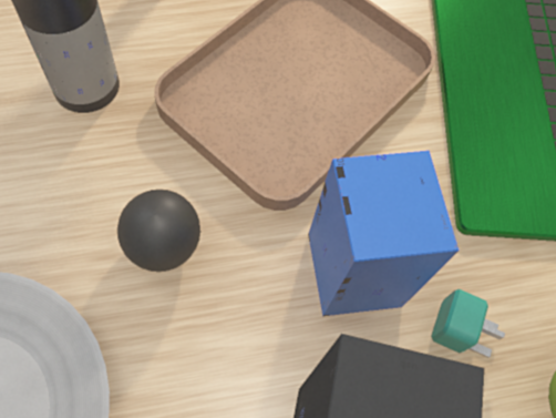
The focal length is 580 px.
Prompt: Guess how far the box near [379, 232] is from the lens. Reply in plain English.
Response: Looks like 37.0 cm.

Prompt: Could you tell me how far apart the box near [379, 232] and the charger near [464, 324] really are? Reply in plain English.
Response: They're about 13.1 cm apart.

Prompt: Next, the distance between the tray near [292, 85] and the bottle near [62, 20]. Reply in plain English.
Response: Close to 22.8 cm.

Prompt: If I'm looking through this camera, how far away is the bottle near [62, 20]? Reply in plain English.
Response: Roughly 43.6 cm.

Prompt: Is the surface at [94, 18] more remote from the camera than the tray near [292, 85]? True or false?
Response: false

